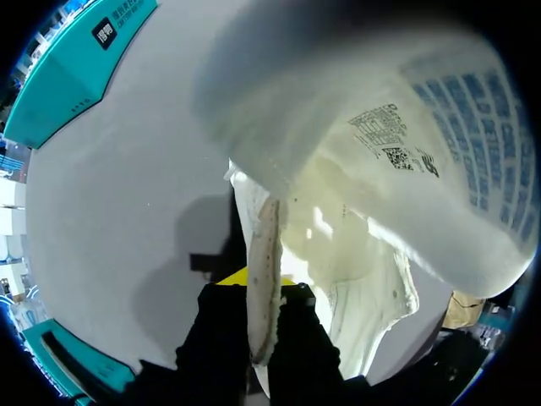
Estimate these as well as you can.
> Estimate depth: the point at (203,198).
About 15.1 cm from the camera.
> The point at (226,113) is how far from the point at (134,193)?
12.1 cm
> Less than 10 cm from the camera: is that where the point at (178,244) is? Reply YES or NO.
NO.
